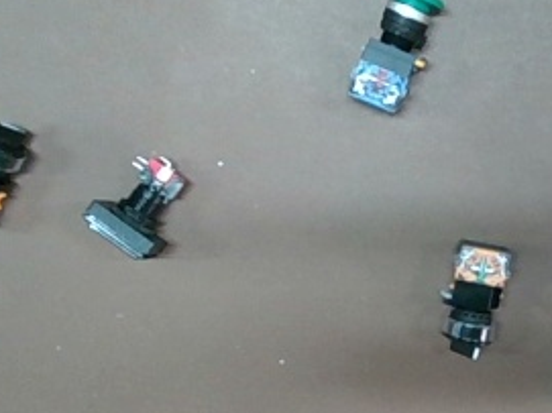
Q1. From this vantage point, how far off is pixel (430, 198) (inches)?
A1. The camera is 20.8 inches from pixel (430, 198).

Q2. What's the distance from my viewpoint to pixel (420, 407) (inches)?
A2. Looks like 21.5 inches.

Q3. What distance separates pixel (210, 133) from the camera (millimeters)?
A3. Close to 554 millimeters.

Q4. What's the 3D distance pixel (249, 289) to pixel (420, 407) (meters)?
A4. Estimated: 0.148 meters.

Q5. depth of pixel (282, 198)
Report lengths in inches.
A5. I'd estimate 21.6 inches.

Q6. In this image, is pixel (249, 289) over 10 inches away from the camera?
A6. yes

